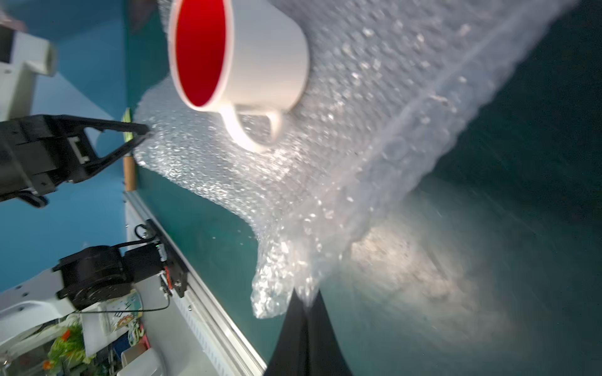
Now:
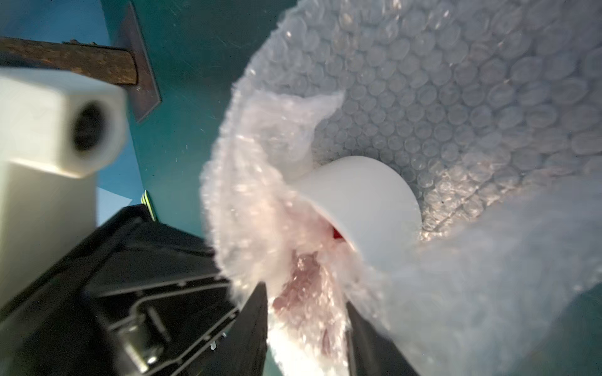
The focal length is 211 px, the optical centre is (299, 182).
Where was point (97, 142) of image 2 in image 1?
moved
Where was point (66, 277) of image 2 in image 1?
moved
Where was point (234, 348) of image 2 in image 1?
on the gripper
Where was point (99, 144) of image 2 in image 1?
moved
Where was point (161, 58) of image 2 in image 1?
out of view
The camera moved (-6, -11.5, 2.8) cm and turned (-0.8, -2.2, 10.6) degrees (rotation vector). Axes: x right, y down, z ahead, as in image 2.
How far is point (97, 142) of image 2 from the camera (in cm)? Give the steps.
Match in image 1: it moved, so can't triangulate
Depth ≈ 8.4 cm
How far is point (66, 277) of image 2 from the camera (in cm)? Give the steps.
Match in image 1: it moved, so can't triangulate
Depth ≈ 8.3 cm
